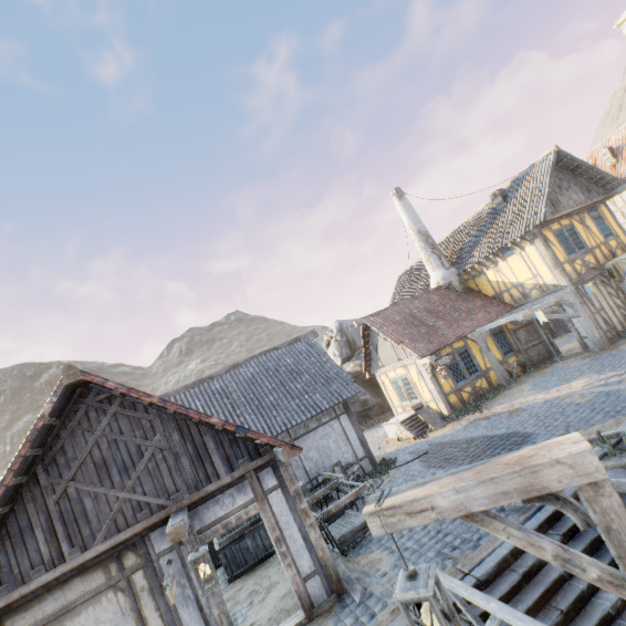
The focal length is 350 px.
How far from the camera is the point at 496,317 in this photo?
1737 centimetres

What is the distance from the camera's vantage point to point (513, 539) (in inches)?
88.8

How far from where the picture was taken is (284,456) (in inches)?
254

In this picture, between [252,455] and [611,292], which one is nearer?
[252,455]

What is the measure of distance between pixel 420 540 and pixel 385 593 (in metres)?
1.54

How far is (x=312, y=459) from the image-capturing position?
1262 cm

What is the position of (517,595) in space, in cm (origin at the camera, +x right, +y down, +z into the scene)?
(320, 446, 546)

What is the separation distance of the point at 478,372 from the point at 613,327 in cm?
575

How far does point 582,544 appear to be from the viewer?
19.4 ft

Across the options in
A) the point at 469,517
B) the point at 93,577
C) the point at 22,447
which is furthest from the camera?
the point at 93,577

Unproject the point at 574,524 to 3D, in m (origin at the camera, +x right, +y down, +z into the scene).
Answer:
(4.60, 3.76, 6.23)

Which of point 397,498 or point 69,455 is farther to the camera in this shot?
point 69,455

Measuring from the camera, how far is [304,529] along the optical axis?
22.7 feet

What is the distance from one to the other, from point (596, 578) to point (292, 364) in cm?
1254

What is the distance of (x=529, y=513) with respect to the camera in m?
6.63

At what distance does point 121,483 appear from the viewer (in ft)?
19.8

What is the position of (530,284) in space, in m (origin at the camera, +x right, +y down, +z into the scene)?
(10.22, -1.26, 17.13)

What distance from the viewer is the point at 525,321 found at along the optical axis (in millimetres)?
17551

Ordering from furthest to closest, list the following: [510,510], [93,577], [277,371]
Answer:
[277,371]
[510,510]
[93,577]

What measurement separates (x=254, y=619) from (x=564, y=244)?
18.3 m

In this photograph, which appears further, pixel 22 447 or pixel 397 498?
pixel 22 447

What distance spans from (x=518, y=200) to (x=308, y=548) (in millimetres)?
17868

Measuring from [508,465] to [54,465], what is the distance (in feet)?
22.8
